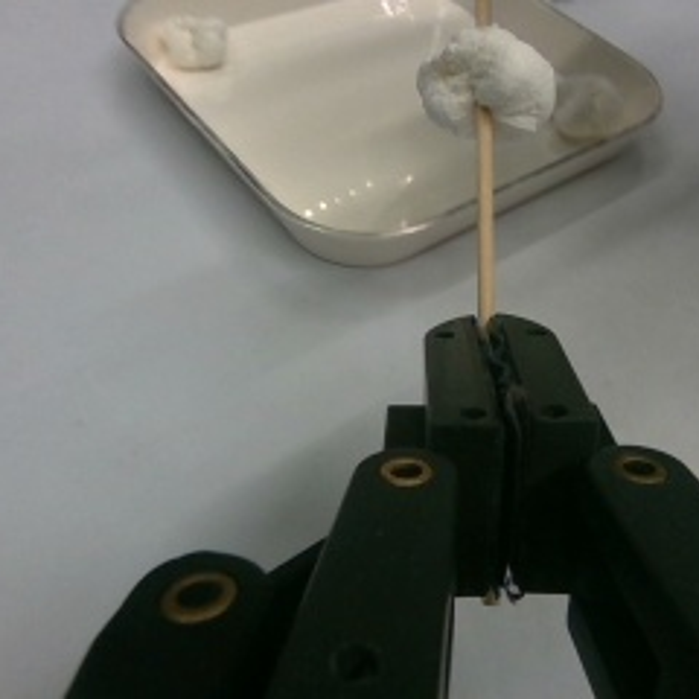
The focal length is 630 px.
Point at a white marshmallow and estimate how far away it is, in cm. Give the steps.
Location: (487, 71)
Edge pixels: (417, 84), (551, 77)
Size in pixels = √((551 − 417)² + (84 − 77)²) = 134 px
Real size ≈ 3.4 cm
Depth = focal length × real size ÷ size in pixels = 630 × 3.4 ÷ 134 = 16.0 cm
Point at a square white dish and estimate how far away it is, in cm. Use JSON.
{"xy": [307, 112], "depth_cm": 22.2}
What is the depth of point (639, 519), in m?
0.06
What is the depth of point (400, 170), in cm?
20.9
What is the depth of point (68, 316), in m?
0.16
